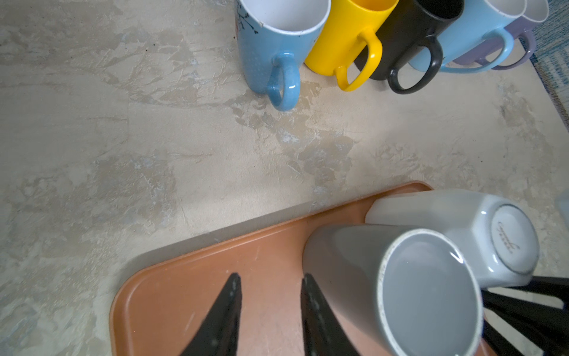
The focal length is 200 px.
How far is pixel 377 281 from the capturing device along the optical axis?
11.5cm

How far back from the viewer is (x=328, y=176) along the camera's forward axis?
0.826ft

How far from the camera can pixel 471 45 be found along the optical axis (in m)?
0.258

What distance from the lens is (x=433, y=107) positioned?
1.027 ft

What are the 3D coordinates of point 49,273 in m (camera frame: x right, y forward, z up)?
(-0.199, 0.178, -0.085)

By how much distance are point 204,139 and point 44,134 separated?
0.153m

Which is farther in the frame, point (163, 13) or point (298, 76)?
point (163, 13)

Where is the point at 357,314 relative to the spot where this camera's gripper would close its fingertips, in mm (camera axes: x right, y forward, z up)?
(56, 37, -37)

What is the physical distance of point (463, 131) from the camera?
1.035 feet

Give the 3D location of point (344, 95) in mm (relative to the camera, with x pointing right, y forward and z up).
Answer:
(102, 283, 101)

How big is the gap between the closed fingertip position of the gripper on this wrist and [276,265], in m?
0.127

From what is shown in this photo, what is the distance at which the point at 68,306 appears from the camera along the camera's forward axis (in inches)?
6.91

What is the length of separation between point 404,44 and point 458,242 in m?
0.216

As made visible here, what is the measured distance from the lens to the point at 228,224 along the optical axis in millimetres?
216

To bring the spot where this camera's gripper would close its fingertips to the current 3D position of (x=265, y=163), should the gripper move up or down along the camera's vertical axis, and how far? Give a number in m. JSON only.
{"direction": "up", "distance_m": 0.061}

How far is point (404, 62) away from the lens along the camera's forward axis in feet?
0.875

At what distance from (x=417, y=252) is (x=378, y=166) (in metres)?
0.163

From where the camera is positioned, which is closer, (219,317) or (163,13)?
(219,317)

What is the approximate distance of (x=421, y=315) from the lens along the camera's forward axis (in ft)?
0.387

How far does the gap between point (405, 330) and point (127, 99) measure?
0.307m

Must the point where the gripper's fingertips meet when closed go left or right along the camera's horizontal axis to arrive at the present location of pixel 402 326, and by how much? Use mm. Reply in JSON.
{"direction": "right", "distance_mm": 74}

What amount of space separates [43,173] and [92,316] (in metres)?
0.135

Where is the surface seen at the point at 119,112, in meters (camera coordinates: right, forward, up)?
(-0.168, 0.218, 0.061)

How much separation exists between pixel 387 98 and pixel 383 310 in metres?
0.278

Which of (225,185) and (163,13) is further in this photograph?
(163,13)

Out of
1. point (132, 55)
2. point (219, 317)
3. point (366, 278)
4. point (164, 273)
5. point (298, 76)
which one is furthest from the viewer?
point (132, 55)

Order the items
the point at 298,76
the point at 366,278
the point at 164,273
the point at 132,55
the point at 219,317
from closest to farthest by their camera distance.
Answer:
the point at 219,317, the point at 366,278, the point at 298,76, the point at 164,273, the point at 132,55
